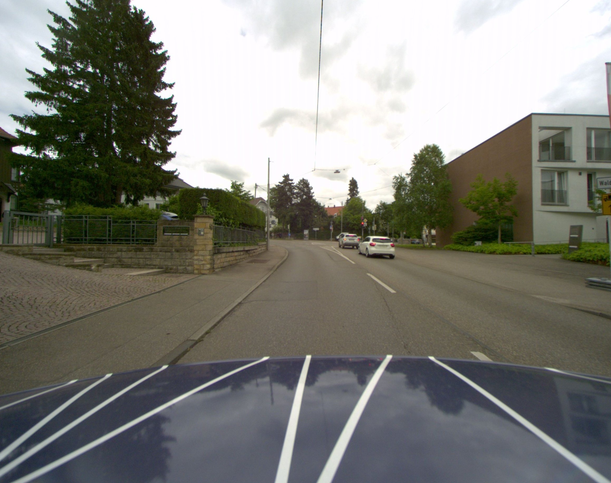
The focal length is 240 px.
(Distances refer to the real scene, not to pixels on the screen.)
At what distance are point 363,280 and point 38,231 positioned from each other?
37.1ft

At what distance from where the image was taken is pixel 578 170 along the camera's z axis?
17188 mm

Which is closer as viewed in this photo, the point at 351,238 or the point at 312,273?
the point at 312,273

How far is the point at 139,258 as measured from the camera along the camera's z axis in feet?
28.5

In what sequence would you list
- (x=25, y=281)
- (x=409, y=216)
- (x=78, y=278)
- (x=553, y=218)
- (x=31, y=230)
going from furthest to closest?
(x=409, y=216) > (x=553, y=218) > (x=31, y=230) > (x=78, y=278) > (x=25, y=281)

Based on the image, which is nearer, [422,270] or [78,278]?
[78,278]

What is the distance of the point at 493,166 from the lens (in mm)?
20610

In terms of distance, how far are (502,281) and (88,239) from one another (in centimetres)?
1525

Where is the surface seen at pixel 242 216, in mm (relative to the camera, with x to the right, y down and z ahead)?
(-3200, -1303, 12212)

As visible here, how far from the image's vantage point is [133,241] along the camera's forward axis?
350 inches

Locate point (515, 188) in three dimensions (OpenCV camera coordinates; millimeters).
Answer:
(15444, -3924, 17222)

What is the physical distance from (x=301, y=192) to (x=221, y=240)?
56.7 meters

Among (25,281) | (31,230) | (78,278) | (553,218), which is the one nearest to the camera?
(25,281)

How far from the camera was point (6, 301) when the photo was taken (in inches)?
188

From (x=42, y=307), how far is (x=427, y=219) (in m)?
26.1

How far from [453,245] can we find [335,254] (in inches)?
477

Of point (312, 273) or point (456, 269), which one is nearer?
point (312, 273)

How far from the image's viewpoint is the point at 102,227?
892 cm

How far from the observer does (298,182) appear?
2567 inches

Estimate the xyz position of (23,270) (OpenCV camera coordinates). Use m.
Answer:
(-7.61, 0.78, 6.61)

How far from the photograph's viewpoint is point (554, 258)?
1321 cm

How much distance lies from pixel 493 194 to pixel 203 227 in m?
19.1

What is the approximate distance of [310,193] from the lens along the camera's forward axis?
63.8 meters
